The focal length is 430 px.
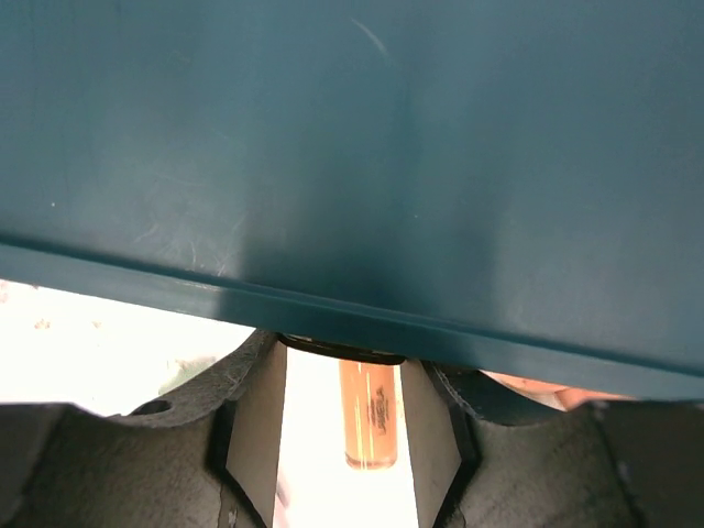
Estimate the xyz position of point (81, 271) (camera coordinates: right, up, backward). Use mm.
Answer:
(-58, -1, -93)

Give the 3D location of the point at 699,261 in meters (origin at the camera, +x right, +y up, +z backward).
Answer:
(0.078, 0.001, -0.095)

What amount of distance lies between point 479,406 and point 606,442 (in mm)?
39

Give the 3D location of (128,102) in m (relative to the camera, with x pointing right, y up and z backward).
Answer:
(-0.047, 0.034, -0.090)

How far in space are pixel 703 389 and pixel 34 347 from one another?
1.057 feet

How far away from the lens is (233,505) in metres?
0.073

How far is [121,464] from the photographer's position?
0.044 m

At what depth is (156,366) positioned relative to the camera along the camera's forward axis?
0.868ft

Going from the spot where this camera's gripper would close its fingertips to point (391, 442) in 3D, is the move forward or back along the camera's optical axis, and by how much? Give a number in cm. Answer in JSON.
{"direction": "forward", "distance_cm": 9.5}

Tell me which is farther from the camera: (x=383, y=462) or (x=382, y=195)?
(x=383, y=462)

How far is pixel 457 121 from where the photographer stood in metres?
0.093

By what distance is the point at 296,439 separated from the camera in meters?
0.271

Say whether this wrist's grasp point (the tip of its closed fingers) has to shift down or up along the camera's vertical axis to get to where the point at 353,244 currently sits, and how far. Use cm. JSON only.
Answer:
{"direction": "up", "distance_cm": 2.5}

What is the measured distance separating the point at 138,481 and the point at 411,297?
65mm

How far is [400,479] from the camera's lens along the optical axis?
0.902 ft

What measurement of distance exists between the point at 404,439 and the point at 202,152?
23.5 cm

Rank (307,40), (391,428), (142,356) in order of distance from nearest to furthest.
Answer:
(307,40) < (391,428) < (142,356)

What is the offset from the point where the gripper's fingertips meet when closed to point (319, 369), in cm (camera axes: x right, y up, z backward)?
(-1.7, -4.3, -11.5)

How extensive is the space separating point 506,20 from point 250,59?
5.4 cm

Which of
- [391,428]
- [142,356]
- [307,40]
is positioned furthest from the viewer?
[142,356]

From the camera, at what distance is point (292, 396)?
26.7 cm

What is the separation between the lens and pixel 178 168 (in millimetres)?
92

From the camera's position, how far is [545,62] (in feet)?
0.295

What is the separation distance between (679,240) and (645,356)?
1.08 inches

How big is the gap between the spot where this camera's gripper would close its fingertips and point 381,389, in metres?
0.102

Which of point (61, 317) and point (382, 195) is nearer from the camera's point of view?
point (382, 195)
